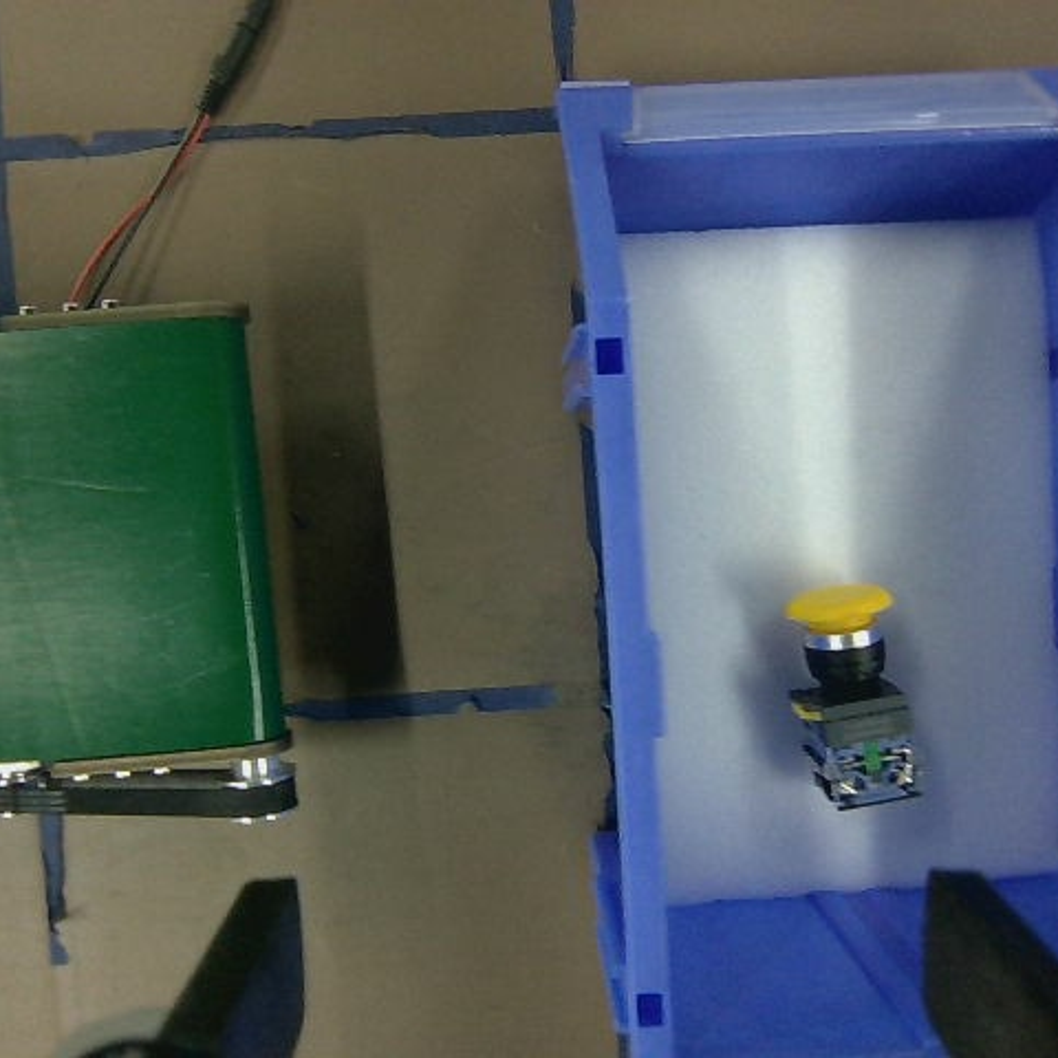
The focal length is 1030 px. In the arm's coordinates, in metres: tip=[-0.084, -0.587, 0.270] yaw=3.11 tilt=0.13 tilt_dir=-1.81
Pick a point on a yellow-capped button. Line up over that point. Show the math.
Yellow-capped button: pixel (843, 607)
Spot straight below the gripper: (545, 679)
Offset right in the image ~ 0.107 m
Offset up in the image ~ 0.030 m
Image right, in the arm's axes = (cos(yaw), sin(yaw)) = (cos(3.11), sin(3.11)) = (-1.000, 0.032)
Image up, in the arm's axes = (-sin(yaw), cos(yaw)) = (-0.032, -1.000)
Move = offset right * image right + offset up * image up = 0.107 * (-1.000, 0.032) + 0.030 * (-0.032, -1.000) = (-0.108, -0.027) m
Target = tip + move = (-0.084, -0.587) + (-0.108, -0.027) = (-0.192, -0.614) m
Length of the move = sqrt((-0.108)**2 + (-0.027)**2) = 0.111 m
Lined up to begin with (within 0.02 m)? 0.111 >= 0.02, so no
